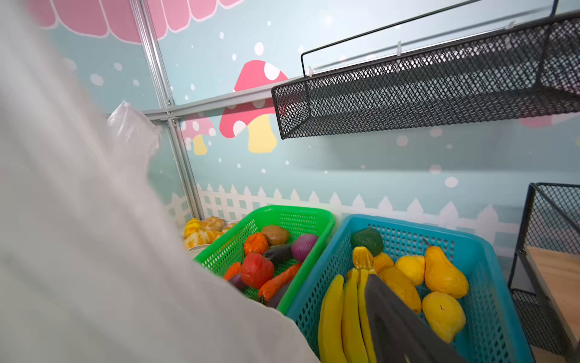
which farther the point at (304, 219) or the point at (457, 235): The point at (304, 219).
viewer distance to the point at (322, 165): 53.2 cm.
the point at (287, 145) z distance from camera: 56.3 cm.
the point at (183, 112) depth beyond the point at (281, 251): 15.7 cm.
